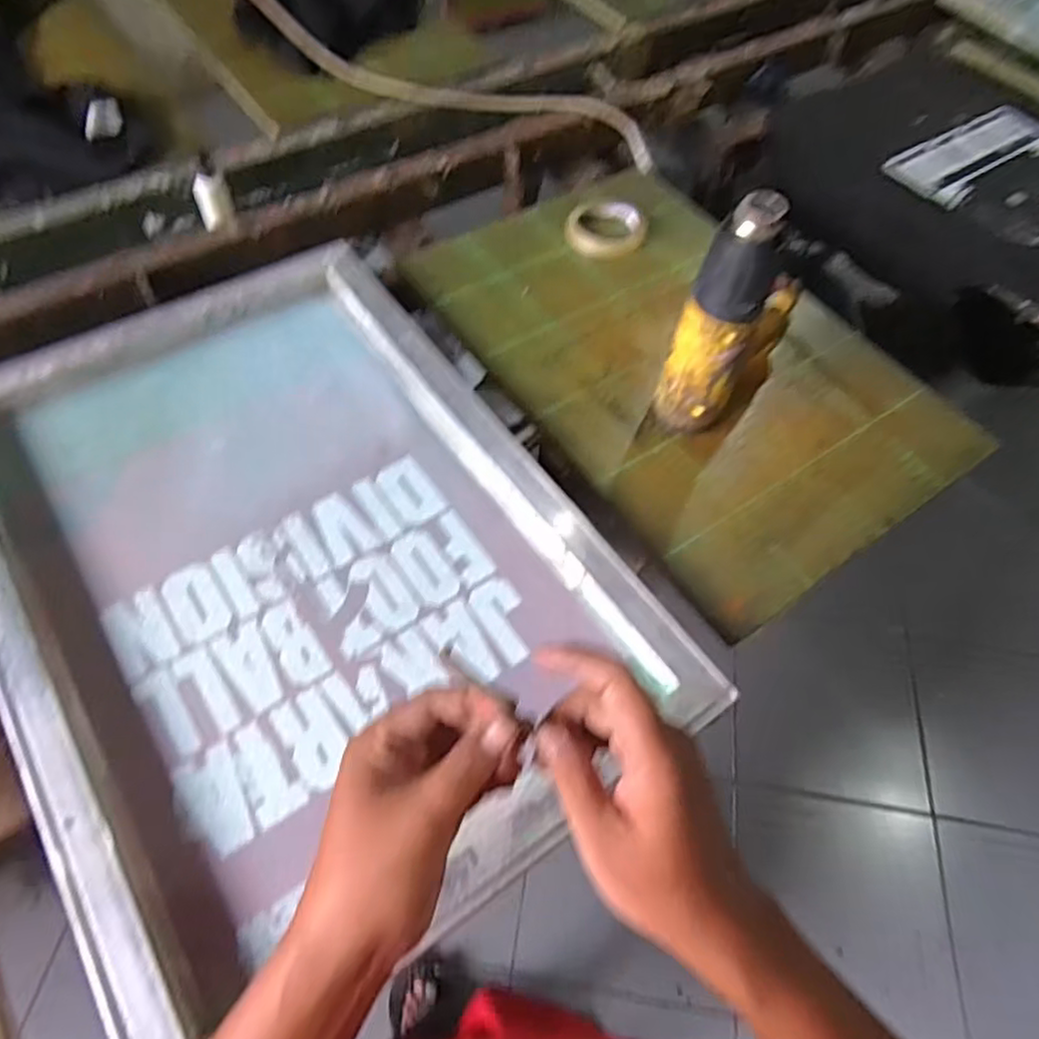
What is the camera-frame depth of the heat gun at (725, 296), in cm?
68.1
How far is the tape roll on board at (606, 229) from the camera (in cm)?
90.2
